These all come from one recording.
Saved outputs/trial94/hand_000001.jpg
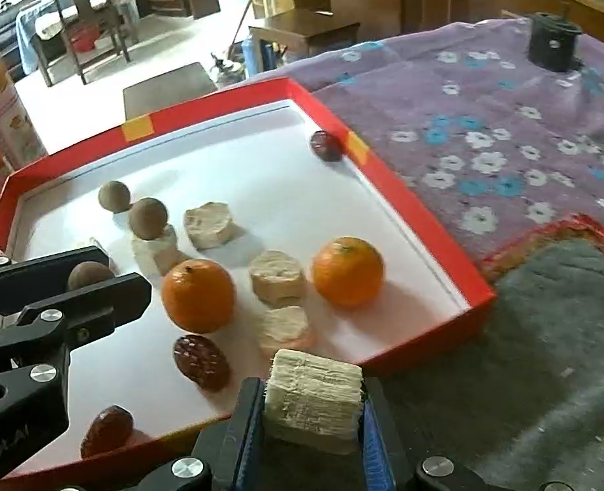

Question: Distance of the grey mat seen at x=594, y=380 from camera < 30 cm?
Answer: Yes

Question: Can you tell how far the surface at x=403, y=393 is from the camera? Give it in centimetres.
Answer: 16.5 cm

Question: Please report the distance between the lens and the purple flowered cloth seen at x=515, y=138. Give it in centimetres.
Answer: 29.6 cm

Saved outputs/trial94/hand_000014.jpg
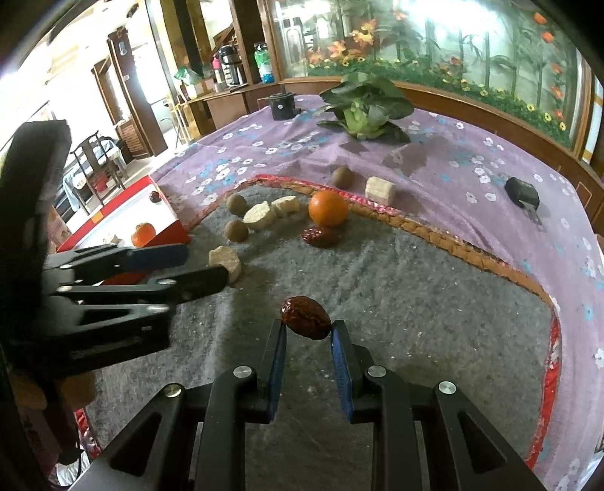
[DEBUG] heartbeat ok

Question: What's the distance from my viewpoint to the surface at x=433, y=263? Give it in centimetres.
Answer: 17.7 cm

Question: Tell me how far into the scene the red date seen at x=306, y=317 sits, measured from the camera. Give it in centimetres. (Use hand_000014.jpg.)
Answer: 11.4 cm

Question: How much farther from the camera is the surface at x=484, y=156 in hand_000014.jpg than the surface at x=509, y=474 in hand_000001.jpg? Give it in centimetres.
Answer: 16.4 cm

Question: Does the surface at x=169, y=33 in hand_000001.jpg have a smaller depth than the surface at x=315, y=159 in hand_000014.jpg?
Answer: No

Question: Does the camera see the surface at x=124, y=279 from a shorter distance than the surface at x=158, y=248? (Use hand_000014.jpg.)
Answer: No

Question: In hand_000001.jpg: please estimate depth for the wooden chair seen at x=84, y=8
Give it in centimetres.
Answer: 221.7 cm

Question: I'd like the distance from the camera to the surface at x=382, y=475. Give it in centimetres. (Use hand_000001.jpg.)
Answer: 7.5 cm

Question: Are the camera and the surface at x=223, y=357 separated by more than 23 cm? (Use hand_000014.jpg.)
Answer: No

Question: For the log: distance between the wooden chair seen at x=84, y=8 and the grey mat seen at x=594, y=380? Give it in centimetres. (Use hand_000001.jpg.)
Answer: 322.4 cm

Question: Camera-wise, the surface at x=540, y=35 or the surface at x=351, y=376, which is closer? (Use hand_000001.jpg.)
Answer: The surface at x=351, y=376

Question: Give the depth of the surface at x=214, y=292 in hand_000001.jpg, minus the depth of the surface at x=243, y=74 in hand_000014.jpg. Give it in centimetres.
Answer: -106.3 cm

